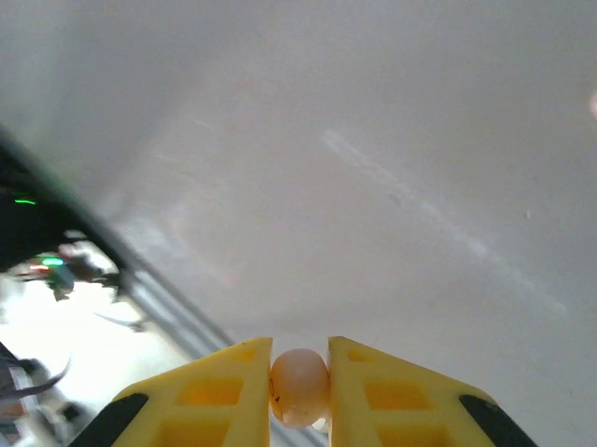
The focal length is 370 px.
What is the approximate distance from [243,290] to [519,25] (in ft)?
0.595

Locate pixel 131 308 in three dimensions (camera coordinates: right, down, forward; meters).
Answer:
(-0.147, 0.076, 0.325)

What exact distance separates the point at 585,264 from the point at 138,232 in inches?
9.88

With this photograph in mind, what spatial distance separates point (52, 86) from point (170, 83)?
0.373 ft

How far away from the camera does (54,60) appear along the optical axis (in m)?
0.222

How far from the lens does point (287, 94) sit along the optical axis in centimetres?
14.8

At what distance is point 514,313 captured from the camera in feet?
0.451

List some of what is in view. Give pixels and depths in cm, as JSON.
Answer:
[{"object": "white table", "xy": [393, 140], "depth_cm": 13.3}]

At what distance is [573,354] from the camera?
13.3 cm

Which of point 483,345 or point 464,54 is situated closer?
point 464,54

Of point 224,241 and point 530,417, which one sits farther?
point 224,241

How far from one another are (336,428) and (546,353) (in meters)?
0.109

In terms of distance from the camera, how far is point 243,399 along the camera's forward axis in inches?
2.45

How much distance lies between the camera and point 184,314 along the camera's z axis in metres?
0.278

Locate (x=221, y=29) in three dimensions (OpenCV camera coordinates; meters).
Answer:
(-0.031, -0.080, 0.150)

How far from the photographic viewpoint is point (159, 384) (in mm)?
67

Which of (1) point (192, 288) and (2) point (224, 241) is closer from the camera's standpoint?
(2) point (224, 241)

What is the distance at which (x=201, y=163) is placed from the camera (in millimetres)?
193
